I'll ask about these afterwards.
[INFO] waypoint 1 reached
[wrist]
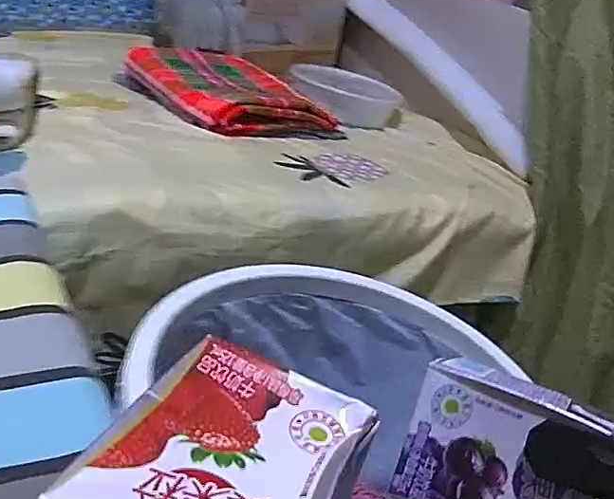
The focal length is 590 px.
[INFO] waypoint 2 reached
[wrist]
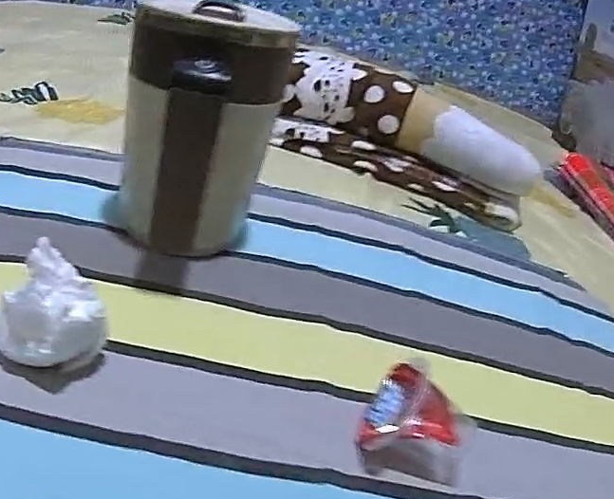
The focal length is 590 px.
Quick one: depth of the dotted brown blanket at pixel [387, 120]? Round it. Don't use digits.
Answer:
twenty-nine inches
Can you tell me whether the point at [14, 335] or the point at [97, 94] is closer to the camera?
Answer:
the point at [14, 335]
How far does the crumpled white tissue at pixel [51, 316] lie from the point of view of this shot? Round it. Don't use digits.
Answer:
eight inches
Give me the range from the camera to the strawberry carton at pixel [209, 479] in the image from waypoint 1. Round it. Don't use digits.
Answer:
four inches
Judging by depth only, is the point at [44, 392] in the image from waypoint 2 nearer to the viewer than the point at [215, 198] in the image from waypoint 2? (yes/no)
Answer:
yes
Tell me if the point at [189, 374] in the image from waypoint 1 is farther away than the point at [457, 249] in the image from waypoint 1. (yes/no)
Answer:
no
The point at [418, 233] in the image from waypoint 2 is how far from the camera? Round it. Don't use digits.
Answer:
eighteen inches
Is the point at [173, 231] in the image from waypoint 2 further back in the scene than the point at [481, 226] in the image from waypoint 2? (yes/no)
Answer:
no
